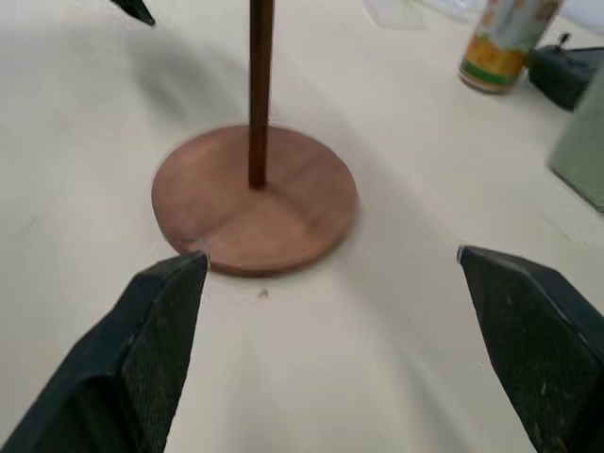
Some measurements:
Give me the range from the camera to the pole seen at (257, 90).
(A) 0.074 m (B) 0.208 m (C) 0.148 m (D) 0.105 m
B
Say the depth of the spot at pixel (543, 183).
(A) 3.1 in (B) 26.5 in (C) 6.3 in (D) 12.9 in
D
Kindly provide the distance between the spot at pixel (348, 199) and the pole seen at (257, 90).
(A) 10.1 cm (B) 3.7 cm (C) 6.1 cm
A
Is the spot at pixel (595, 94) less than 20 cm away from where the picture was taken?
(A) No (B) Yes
A
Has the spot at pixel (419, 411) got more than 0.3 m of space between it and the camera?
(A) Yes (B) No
B
